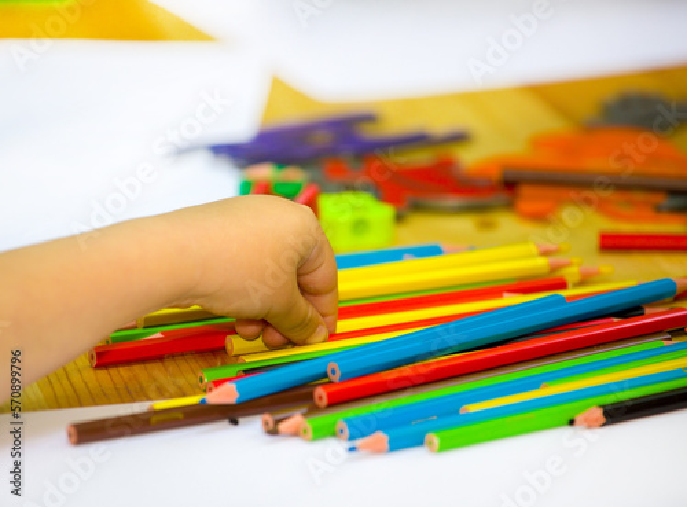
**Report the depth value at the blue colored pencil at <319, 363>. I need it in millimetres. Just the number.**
483

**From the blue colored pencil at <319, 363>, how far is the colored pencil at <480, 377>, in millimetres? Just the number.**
61

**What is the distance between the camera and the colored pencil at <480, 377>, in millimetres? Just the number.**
500

